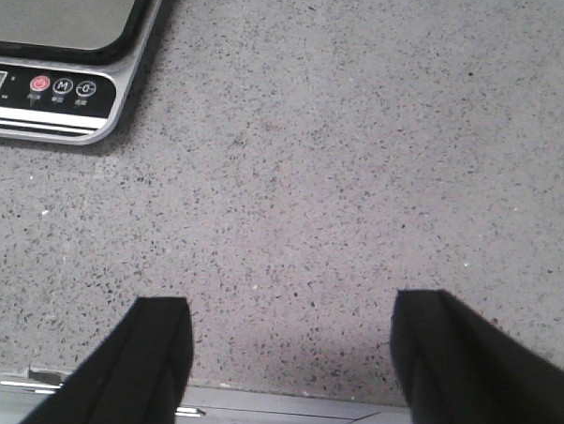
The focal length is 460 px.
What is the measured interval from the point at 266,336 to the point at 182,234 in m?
0.075

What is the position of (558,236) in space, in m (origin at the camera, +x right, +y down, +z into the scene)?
(0.158, 0.014, 0.266)

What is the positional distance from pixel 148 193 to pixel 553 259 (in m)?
0.233

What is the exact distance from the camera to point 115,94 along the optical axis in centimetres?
28.1

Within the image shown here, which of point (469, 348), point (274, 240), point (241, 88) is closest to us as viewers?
point (469, 348)

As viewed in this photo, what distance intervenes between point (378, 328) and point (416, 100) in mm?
157

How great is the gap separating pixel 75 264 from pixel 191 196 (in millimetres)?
73

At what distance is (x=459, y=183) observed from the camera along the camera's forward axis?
281 millimetres

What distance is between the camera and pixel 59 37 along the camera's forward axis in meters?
0.283

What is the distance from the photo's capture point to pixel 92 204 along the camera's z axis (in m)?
0.271

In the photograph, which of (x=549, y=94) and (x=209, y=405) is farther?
(x=549, y=94)

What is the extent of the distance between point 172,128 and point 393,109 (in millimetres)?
145

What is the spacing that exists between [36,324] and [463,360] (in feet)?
0.731

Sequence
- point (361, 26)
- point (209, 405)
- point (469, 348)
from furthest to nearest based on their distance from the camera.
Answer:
point (361, 26)
point (209, 405)
point (469, 348)

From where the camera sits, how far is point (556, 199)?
27.7cm

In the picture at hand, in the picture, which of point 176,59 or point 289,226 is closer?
point 289,226

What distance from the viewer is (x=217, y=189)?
27.6cm

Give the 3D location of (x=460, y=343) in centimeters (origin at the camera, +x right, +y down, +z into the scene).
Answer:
(3.5, 2.5, 9.1)

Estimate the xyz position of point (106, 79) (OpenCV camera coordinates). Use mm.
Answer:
(-109, -82, 286)

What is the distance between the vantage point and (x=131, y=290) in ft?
0.813

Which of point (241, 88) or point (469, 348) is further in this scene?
point (241, 88)

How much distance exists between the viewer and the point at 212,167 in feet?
0.930

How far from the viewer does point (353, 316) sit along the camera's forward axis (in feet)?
0.798
